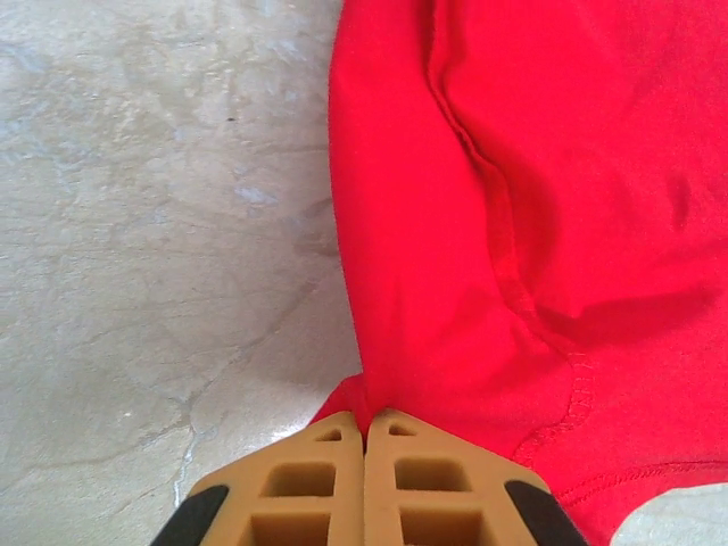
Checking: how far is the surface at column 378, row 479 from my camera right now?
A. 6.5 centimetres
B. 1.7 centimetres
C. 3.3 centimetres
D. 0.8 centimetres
A

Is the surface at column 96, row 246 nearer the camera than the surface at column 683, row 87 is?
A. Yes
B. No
A

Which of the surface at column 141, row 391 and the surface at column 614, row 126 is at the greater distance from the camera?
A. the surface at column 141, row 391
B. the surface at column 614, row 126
B

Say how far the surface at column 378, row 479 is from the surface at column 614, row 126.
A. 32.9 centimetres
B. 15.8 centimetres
B

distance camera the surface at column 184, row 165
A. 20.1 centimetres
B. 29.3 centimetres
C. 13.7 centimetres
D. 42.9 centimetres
C

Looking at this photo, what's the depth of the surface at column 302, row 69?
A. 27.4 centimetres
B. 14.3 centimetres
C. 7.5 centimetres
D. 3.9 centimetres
B

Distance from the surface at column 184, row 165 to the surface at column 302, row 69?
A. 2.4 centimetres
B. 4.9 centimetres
B

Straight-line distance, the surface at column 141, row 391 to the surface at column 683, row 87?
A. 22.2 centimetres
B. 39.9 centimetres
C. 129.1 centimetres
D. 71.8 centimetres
A

